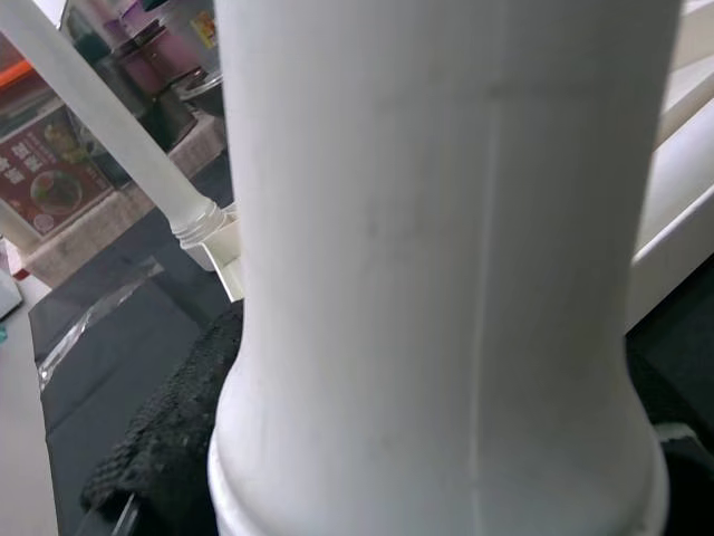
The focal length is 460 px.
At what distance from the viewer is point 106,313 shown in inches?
19.39

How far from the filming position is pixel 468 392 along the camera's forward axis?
0.054m

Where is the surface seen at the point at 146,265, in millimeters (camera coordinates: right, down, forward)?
(-251, -2, 532)

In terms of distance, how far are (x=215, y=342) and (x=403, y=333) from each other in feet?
0.129

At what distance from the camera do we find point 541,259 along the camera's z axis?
0.051m

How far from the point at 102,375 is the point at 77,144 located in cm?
66.1

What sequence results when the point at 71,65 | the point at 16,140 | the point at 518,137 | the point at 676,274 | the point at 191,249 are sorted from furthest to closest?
the point at 16,140 > the point at 191,249 > the point at 71,65 > the point at 676,274 > the point at 518,137

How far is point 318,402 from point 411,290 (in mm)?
20

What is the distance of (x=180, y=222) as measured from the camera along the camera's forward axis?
413 millimetres

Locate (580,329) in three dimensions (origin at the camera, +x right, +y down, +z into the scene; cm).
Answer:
(2.8, 0.8, 5.6)

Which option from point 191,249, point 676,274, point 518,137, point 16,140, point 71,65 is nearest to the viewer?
point 518,137

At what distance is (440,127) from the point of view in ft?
0.152

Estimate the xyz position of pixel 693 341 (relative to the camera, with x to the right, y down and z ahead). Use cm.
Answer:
(13.9, 3.1, 18.6)

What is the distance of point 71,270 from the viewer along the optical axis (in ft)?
2.893

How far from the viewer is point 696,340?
7.31 inches

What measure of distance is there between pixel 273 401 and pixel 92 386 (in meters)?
0.409

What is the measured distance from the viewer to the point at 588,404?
59 mm

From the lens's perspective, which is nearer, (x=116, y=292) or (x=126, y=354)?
(x=126, y=354)

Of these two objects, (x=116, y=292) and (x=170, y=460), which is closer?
(x=170, y=460)

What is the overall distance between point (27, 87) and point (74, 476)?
2.631ft

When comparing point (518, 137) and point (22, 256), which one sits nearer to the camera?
point (518, 137)

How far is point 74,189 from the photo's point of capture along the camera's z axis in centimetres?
88.9

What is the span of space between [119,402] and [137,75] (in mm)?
846
